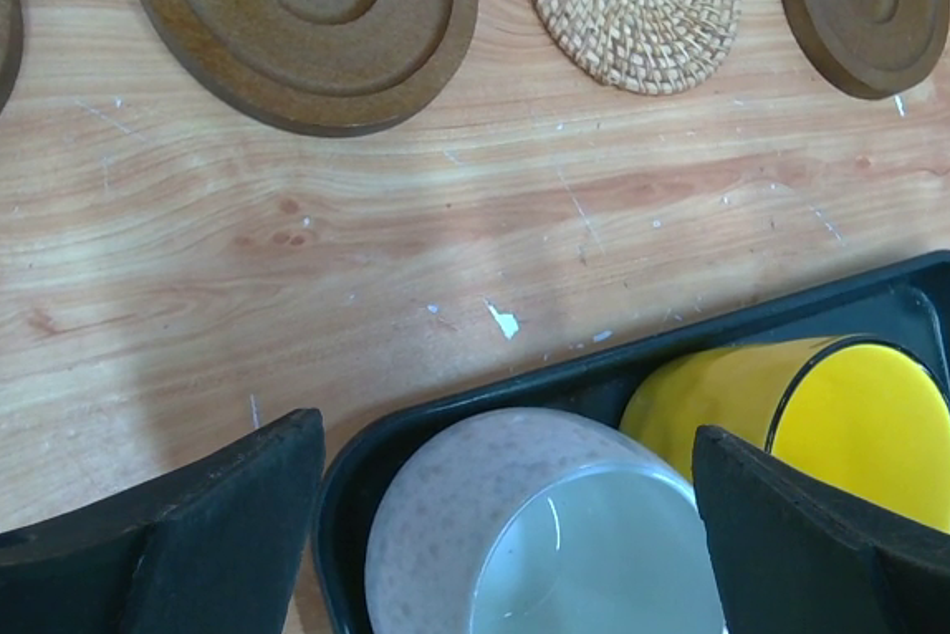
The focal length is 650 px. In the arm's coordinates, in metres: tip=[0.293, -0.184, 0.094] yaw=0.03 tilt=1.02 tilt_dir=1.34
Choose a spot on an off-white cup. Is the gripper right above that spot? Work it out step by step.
Off-white cup: pixel (543, 596)
Going straight down, the gripper lands at: (461, 429)
Error right in the picture ≈ 0.045 m
Error up in the picture ≈ -0.058 m
Picture right, in the arm's axes = (cos(yaw), sin(yaw)) = (cos(0.03), sin(0.03)) = (1.000, 0.030)
Picture up, in the arm's axes = (-sin(yaw), cos(yaw)) = (-0.030, 1.000)
Move = error right × picture right + error up × picture up = 0.045 × (1.000, 0.030) + (-0.058) × (-0.030, 1.000) = (0.047, -0.057) m
Goal = tip + move = (0.293, -0.184) + (0.047, -0.057) = (0.340, -0.241) m
Distance to move = √(0.047² + (-0.057)²) = 0.074 m
Lined up (within 0.02 m)? 0.074 ≥ 0.02, so no
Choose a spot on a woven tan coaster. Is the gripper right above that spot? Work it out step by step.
Woven tan coaster: pixel (642, 20)
Going straight down, the gripper lands at: (461, 429)
Error right in the picture ≈ 0.085 m
Error up in the picture ≈ 0.167 m
Picture right, in the arm's axes = (cos(yaw), sin(yaw)) = (cos(0.03), sin(0.03)) = (1.000, 0.030)
Picture up, in the arm's axes = (-sin(yaw), cos(yaw)) = (-0.030, 1.000)
Move = error right × picture right + error up × picture up = 0.085 × (1.000, 0.030) + 0.167 × (-0.030, 1.000) = (0.080, 0.170) m
Goal = tip + move = (0.293, -0.184) + (0.080, 0.170) = (0.373, -0.014) m
Distance to move = √(0.080² + 0.170²) = 0.188 m
Lined up (within 0.02 m)? 0.188 ≥ 0.02, so no
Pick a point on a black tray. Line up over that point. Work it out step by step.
Black tray: pixel (934, 305)
Going straight down, the gripper lands at: (461, 429)
Error right in the picture ≈ 0.273 m
Error up in the picture ≈ 0.067 m
Picture right, in the arm's axes = (cos(yaw), sin(yaw)) = (cos(0.03), sin(0.03)) = (1.000, 0.030)
Picture up, in the arm's axes = (-sin(yaw), cos(yaw)) = (-0.030, 1.000)
Move = error right × picture right + error up × picture up = 0.273 × (1.000, 0.030) + 0.067 × (-0.030, 1.000) = (0.271, 0.075) m
Goal = tip + move = (0.293, -0.184) + (0.271, 0.075) = (0.564, -0.109) m
Distance to move = √(0.271² + 0.075²) = 0.281 m
Lined up already (within 0.02 m)? 0.281 ≥ 0.02, so no
